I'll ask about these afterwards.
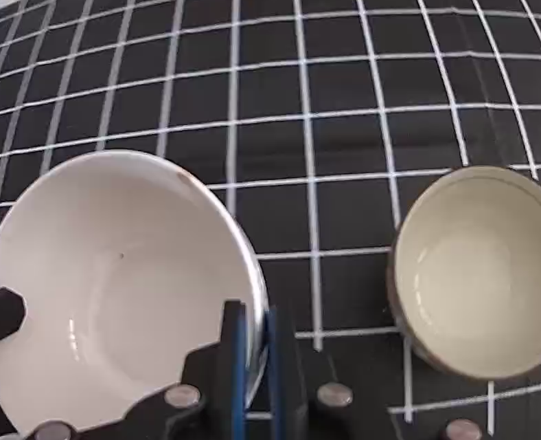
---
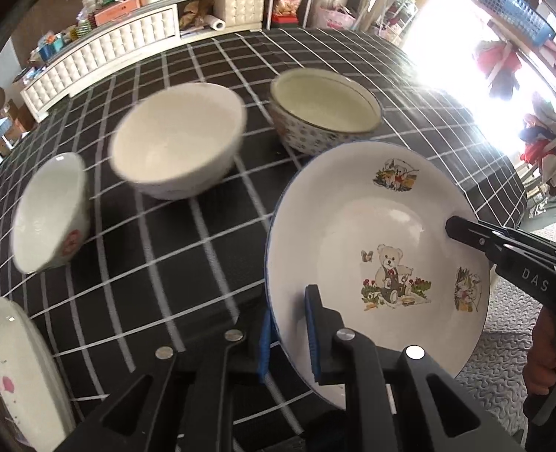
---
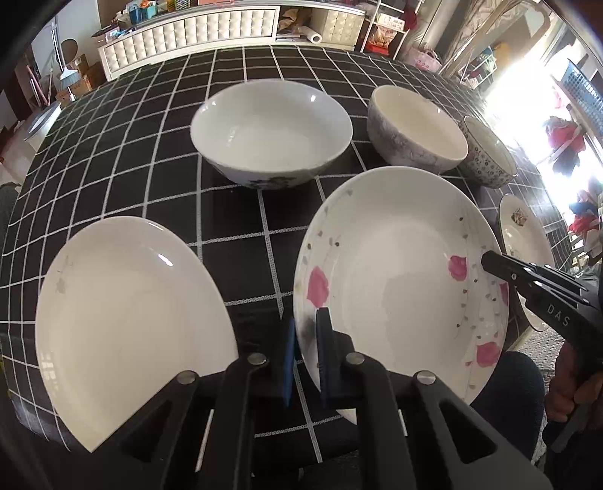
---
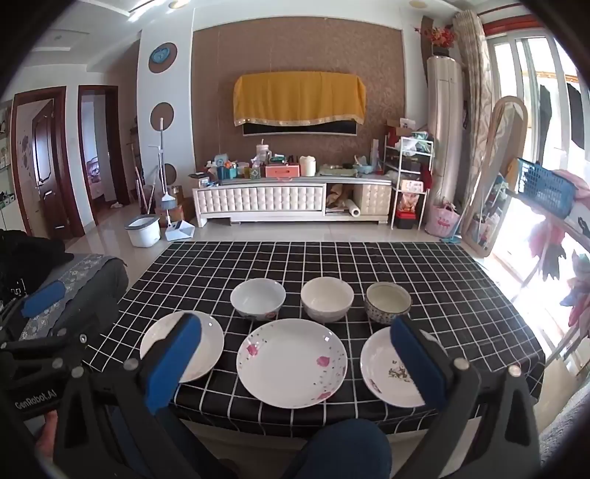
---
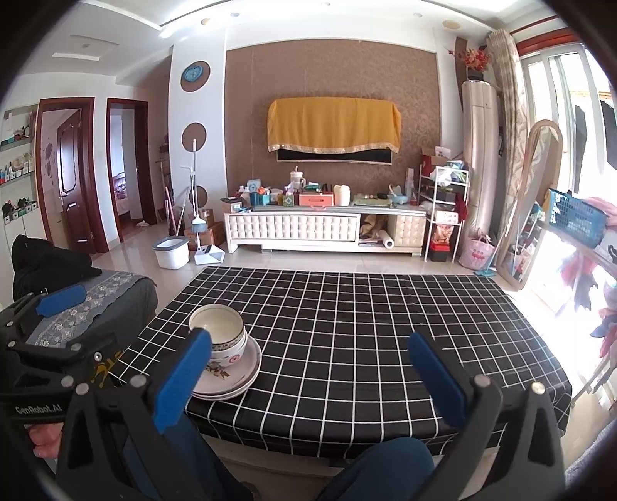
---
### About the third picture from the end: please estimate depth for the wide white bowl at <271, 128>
It's 17.5 centimeters away.

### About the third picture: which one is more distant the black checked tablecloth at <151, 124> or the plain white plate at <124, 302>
The black checked tablecloth.

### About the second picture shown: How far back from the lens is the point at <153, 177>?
Roughly 17.4 centimeters.

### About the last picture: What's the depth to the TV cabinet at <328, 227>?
The TV cabinet at <328, 227> sits about 189.8 centimeters away.

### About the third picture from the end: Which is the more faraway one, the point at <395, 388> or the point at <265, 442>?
The more distant is the point at <265, 442>.

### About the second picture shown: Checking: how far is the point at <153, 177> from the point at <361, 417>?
Best guess: 20.7 centimeters.

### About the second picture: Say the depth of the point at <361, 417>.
The camera is 3.8 centimeters from the point at <361, 417>.

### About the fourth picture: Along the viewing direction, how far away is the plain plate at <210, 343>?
Depth: 38.7 centimeters.

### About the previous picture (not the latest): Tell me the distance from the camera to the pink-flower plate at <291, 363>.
Looks like 36.2 centimeters.

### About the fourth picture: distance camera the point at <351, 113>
167.9 centimeters, roughly.

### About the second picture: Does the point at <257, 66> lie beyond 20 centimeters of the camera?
Yes

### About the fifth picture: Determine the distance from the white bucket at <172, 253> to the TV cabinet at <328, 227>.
roughly 129.1 centimeters

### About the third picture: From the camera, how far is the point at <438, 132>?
The point at <438, 132> sits about 19.8 centimeters away.

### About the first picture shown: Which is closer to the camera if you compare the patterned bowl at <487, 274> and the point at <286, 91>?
Closer: the patterned bowl at <487, 274>

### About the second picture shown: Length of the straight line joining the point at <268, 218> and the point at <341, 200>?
Around 6.4 centimeters, point to point.

